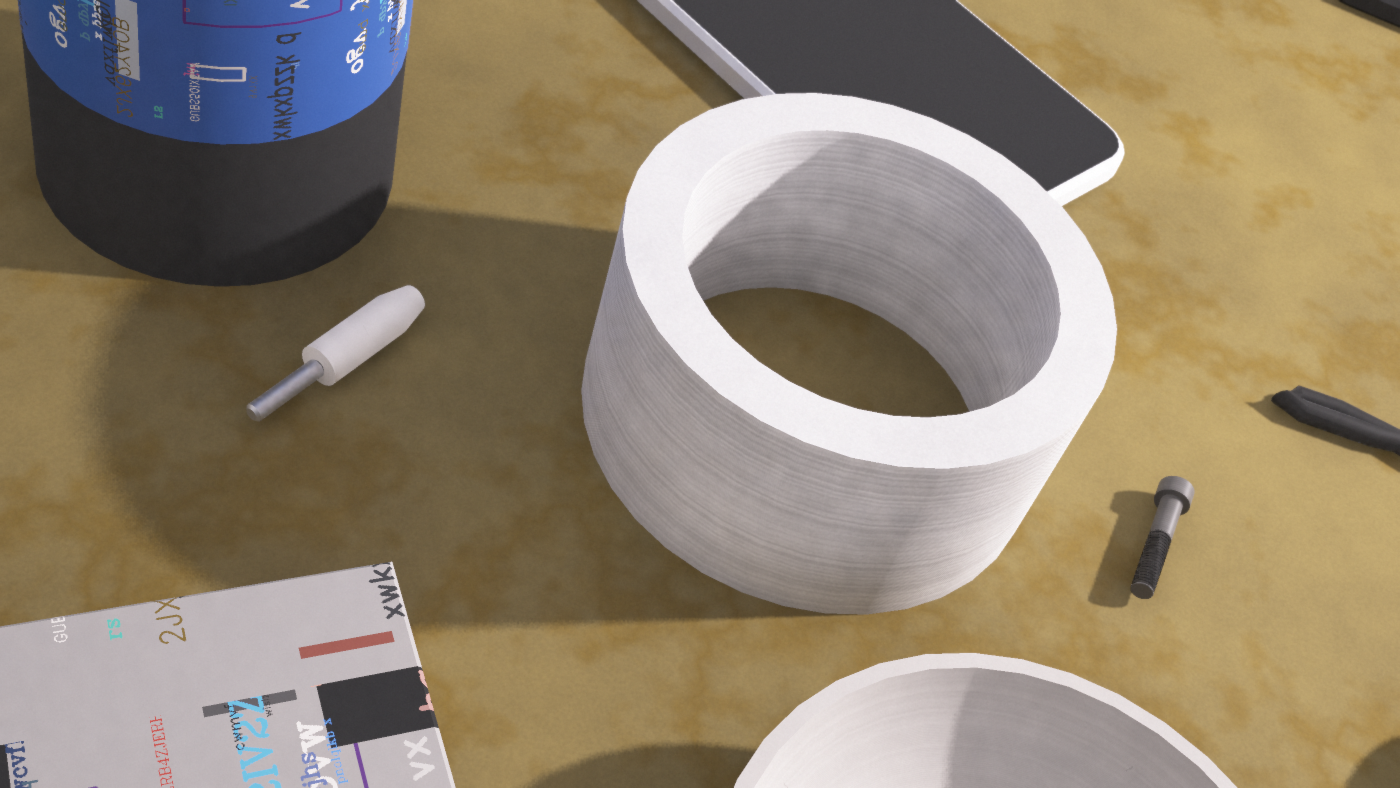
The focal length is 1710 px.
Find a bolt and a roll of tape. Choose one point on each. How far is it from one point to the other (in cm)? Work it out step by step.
Bolt: pixel (1161, 533), depth ≈ 36.0 cm
Roll of tape: pixel (888, 251), depth ≈ 37.8 cm
Offset in the image plane ≈ 8.2 cm
Depth offset = 37.8 - 36.0 = 1.8 cm
Distance = sqrt(offset in the image plane^2 + depth offset^2) = sqrt(8.2^2 + 1.8^2) = 8.4 cm
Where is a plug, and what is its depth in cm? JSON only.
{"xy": [345, 347], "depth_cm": 34.1}
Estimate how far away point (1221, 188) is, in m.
0.450
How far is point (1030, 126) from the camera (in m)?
0.436
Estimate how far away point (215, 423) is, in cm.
33.3
